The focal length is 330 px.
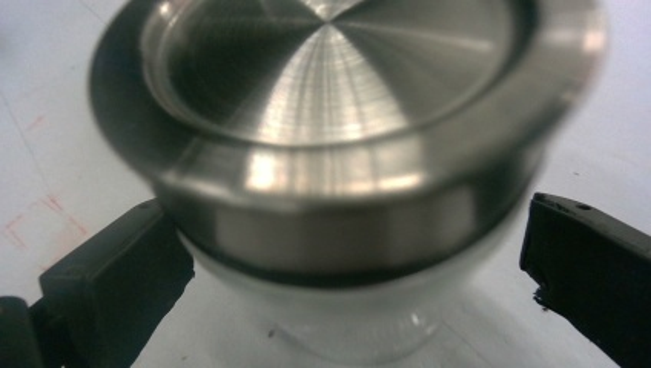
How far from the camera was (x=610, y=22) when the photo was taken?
20.0 cm

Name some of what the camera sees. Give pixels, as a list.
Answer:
- brushed-metal lid (338, 92)

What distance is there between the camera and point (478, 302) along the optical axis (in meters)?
0.121

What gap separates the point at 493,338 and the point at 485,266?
2.6 cm

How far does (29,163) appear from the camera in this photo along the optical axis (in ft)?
0.645

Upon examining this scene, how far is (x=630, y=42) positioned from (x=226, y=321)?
0.256m

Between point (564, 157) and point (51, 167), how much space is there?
270 mm

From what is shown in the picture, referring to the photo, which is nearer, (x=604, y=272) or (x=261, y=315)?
(x=604, y=272)

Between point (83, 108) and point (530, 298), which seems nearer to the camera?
point (530, 298)

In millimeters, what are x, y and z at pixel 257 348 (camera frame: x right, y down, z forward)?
(-25, 61, 123)

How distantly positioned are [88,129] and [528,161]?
24.7 centimetres

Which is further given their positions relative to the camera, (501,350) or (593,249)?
(501,350)

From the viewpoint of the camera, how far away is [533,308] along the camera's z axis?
0.117 metres

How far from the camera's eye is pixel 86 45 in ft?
0.868

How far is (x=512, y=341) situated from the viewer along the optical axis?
11.3 cm

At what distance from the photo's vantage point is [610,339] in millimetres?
66

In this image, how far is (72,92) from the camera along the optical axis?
0.758 feet

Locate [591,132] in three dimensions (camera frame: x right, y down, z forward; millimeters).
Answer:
(126, -24, 156)
